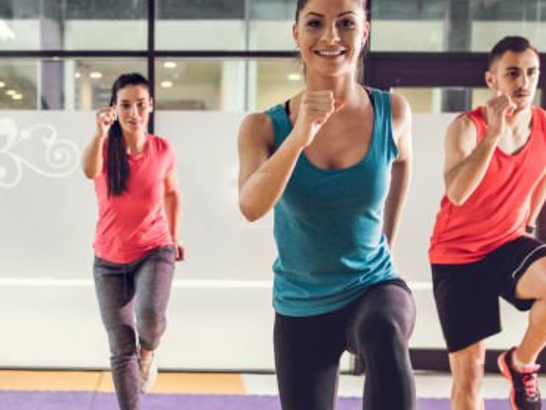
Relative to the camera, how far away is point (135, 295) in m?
4.70

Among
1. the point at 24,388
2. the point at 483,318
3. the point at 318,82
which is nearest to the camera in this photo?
the point at 318,82

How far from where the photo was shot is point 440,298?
411cm

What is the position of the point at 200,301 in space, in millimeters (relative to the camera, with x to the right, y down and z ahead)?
(-536, 713, 7695)

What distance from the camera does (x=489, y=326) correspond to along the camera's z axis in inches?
157

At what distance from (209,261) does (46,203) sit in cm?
128

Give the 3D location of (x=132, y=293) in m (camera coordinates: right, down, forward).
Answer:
(-0.64, 0.40, 4.72)

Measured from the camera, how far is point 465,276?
4026 mm

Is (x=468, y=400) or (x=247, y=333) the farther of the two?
(x=247, y=333)

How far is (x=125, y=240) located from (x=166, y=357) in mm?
3242

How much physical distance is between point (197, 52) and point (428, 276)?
7.66 feet

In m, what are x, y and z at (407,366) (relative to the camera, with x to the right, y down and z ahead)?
(0.31, 0.38, 2.48)

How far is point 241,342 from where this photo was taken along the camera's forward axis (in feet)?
25.4

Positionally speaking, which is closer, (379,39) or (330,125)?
(330,125)

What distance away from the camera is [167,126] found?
7652mm

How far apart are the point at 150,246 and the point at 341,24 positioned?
2.37 metres

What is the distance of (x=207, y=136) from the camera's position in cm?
767

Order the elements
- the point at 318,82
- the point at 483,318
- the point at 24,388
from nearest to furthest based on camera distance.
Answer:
the point at 318,82
the point at 483,318
the point at 24,388

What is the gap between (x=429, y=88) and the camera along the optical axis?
7817mm

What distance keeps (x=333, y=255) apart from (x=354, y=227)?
8 centimetres

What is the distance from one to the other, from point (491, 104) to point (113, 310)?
1989mm

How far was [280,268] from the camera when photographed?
103 inches

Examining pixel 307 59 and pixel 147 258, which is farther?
pixel 147 258
